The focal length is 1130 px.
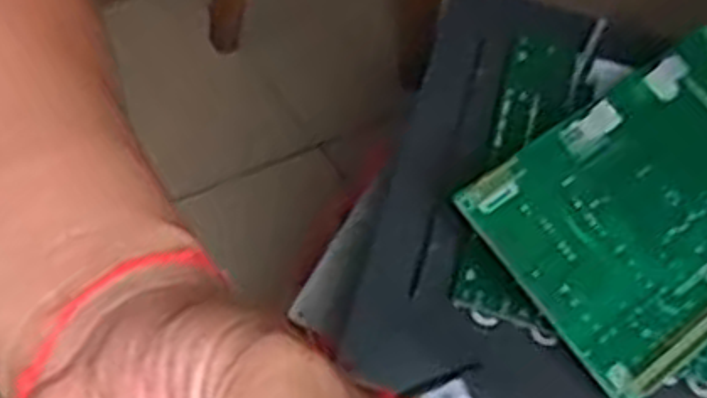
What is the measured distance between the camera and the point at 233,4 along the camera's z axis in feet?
4.176

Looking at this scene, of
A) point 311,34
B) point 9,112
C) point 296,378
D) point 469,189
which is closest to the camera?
point 296,378

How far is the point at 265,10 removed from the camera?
1392 millimetres

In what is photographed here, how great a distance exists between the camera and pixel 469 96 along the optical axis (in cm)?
64.9

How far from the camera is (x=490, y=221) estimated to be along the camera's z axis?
0.534m

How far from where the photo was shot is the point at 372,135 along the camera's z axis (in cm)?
133.3

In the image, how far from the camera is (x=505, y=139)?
2.062ft

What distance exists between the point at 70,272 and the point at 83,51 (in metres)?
0.086

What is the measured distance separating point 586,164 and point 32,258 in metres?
0.337

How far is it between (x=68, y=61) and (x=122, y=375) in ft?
0.409

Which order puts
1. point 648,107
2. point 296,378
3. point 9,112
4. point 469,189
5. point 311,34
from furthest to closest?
point 311,34 → point 648,107 → point 469,189 → point 9,112 → point 296,378

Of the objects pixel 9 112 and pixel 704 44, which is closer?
pixel 9 112

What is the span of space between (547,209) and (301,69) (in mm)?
852

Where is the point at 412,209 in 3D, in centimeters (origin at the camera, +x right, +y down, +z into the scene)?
(3.0, 0.6, 60.9)

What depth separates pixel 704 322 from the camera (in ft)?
1.814

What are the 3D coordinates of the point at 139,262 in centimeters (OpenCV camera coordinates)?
(-5.2, 1.5, 27.1)

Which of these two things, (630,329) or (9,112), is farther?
(630,329)

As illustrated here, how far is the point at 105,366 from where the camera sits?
0.245m

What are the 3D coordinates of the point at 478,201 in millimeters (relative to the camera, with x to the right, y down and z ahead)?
(56, 1, 535)

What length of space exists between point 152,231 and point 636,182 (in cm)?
34.5

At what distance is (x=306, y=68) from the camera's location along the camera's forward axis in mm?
1363

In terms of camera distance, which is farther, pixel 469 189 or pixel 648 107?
pixel 648 107

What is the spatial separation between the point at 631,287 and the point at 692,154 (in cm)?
8.8
